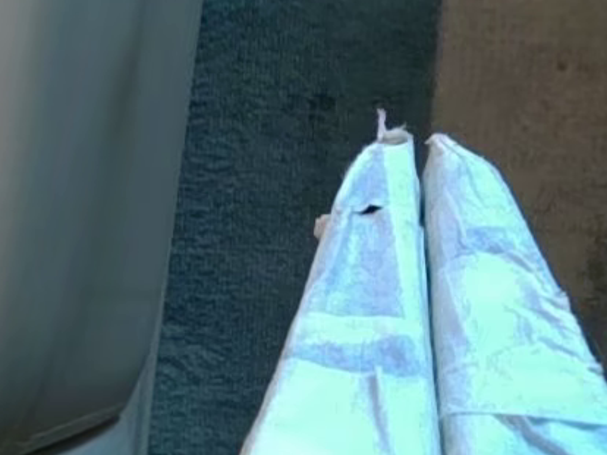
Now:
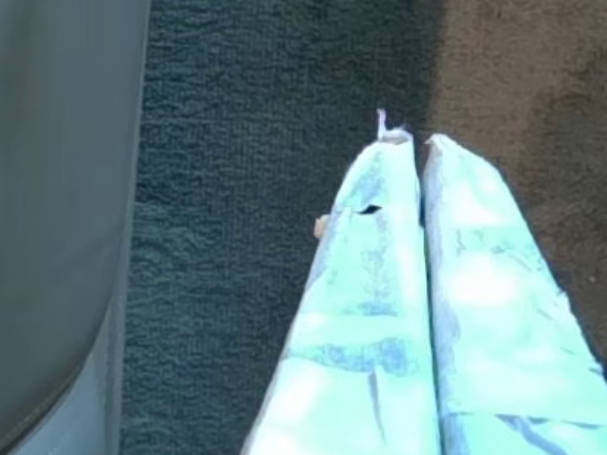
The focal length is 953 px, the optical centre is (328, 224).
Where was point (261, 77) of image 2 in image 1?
[270, 213]
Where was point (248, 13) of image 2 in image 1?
[260, 161]
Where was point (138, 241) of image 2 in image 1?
[157, 357]
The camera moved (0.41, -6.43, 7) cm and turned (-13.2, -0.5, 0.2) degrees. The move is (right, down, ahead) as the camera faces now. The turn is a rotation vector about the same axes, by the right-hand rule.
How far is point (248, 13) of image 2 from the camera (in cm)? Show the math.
Match in image 1: (260, 161)
Lens distortion: small
Without the rotation = (260, 161) rotated by (13.2, 0.5, -0.2) degrees = (265, -67)
Parallax in y = -67 − 13 = -80 px
Pixels from centre = -67 − 224 = -291 px
Depth = (focal length × move down − pixels from centre × move ahead) / parallax = (953 × (-6.43) − (-291) × 7) / (-80) = (-6127.79 − (-2037)) / (-80) = -4090.79 / (-80) = 51.1 cm
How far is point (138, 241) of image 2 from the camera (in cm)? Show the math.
Match in image 1: (157, 357)
Lens distortion: small
Without the rotation = (157, 357) rotated by (13.2, 0.5, -0.2) degrees = (167, 137)
Parallax in y = 137 − 241 = -104 px
Pixels from centre = 137 − 224 = -87 px
Depth = (focal length × move down − pixels from centre × move ahead) / parallax = (953 × (-6.43) − (-87) × 7) / (-104) = (-6127.79 − (-609)) / (-104) = -5518.79 / (-104) = 53.1 cm
